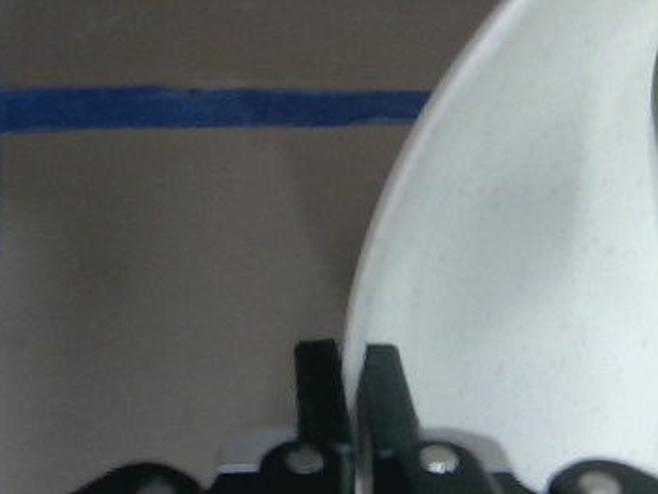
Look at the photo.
### how far is point (262, 30) from point (96, 87) in real life
A rough figure will do.
44 mm.

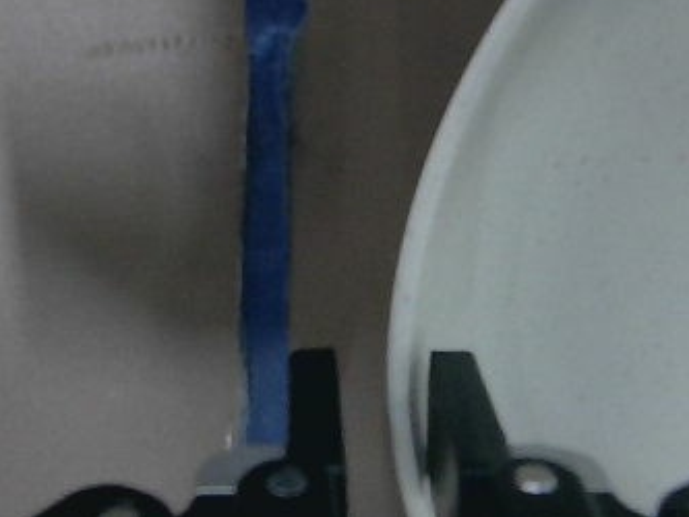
### how far is point (236, 495) from point (464, 377) in real life
A rough figure will do.
47 mm.

